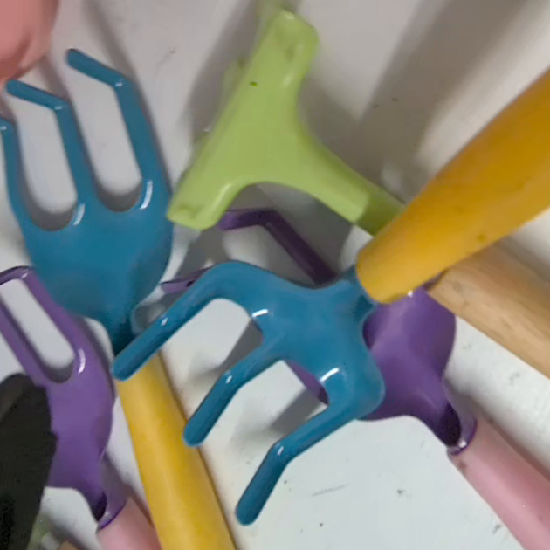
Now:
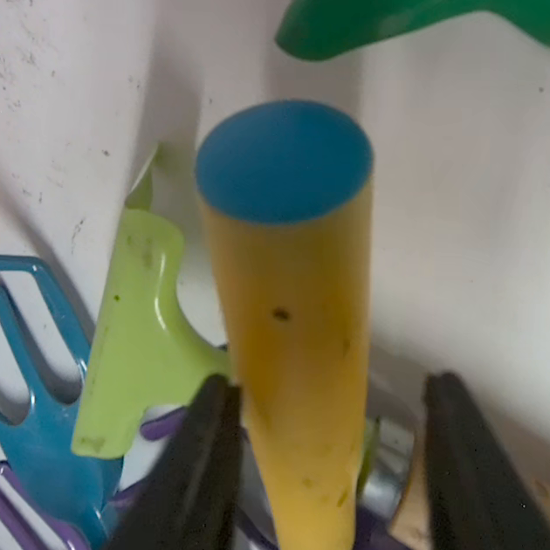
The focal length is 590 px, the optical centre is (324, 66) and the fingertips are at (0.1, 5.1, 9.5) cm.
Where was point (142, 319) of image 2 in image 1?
[271, 103]
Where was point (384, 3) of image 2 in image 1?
out of view
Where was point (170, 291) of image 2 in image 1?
[298, 86]
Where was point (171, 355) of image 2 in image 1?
[285, 140]
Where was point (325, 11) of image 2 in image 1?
out of view
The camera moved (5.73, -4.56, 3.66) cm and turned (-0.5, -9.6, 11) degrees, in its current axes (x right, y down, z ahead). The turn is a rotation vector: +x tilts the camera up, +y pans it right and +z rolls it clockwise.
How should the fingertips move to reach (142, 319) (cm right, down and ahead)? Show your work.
Same point in image 1: (271, 103)
Lens distortion: small
Without the rotation = (271, 103) rotated by (0.5, 9.6, -11) degrees = (377, 98)
Shift in x = 377 - 142 = 235 px
Pixels from centre = 377 - 324 = 53 px
Depth = (focal length × move right - pixels from centre × move ahead) / shift = (590 × 5.73 - 53 × 3.66) / 235 = (3380.7 - 193.98) / 235 = 3186.72 / 235 = 13.6 cm
Right of the camera ≈ -4.2 cm
Down from the camera ≈ 5.4 cm
Offset = (right, down, depth) - fingertips = (-4.2, 5.4, 13.6) - (0.1, 5.1, 9.5) = (-4.3, 0.3, 4.1) cm
Between the fingers? no
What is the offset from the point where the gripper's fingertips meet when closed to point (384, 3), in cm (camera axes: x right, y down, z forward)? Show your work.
Same point in image 1: out of view, so can't triangulate
Estimated depth ≈ 9.3 cm
Right of the camera = (x - centre x) × depth / focal length = (384 - 324) × 9.3 / 590 = 0.9 cm
Down from the camera = (y - centre y) × depth / focal length = (3 - 66) × 9.3 / 590 = -1.0 cm
Offset = (right, down, depth) - fingertips = (0.9, -1.0, 9.3) - (0.1, 5.1, 9.5) = (0.8, -6.1, -0.2) cm
Between the fingers? no
